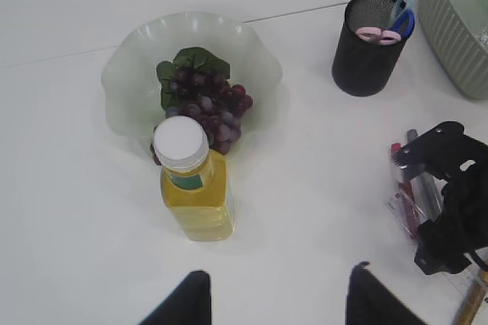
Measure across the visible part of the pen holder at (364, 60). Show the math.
Physical size ≈ 7.4 cm
Edges: (340, 40), (400, 54)
Size in pixels = √((400 - 340)² + (54 - 40)²) = 62 px
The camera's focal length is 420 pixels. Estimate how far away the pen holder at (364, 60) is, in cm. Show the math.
Depth = focal length × physical size / size in pixels = 420 × 7.4 / 62 = 50.1 cm
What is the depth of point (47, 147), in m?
0.53
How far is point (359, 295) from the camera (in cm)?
10.3
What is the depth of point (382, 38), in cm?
47.2
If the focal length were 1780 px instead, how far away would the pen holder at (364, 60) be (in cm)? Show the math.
Depth = focal length × physical size / size in pixels = 1780 × 7.4 / 62 = 212.5 cm
